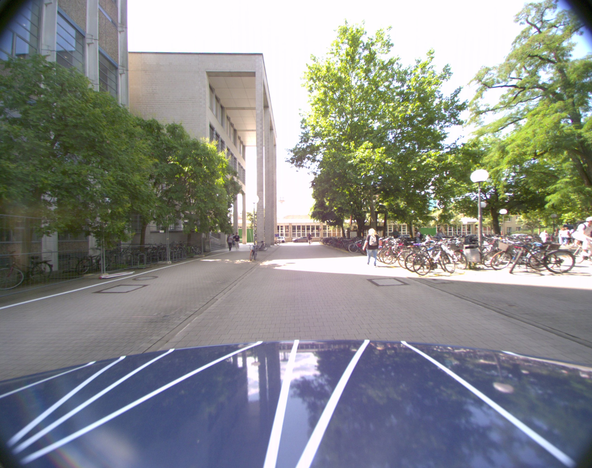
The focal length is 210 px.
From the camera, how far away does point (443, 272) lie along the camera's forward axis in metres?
7.46

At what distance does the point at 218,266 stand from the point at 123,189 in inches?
212

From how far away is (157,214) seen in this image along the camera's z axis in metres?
10.0

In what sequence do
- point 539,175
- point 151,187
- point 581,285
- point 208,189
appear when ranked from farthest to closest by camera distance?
point 539,175, point 208,189, point 151,187, point 581,285

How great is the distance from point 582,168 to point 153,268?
36951mm

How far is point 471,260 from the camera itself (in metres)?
7.51

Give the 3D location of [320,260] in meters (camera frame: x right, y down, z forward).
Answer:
(1.35, 1.44, 12.20)

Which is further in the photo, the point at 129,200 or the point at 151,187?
the point at 151,187

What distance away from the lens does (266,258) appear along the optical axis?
14881mm

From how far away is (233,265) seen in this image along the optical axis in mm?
11391

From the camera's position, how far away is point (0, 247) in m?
10.2

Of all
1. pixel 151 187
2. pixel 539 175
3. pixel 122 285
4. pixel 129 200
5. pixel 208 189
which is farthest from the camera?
pixel 539 175

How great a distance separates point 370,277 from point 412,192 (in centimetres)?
1742

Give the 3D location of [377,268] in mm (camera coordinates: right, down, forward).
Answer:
(3492, 1409, 9021)

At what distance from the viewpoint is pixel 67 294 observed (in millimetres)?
5851

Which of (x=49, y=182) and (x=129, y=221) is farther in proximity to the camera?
(x=129, y=221)

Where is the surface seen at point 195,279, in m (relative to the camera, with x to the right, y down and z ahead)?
(-3.83, 1.62, 7.85)

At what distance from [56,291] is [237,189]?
1183 centimetres

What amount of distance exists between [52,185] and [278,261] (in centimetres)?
968

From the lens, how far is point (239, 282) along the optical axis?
293 inches

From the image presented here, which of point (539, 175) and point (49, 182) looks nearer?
point (49, 182)

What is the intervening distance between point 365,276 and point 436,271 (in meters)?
2.93

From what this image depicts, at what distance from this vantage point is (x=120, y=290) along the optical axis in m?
6.46
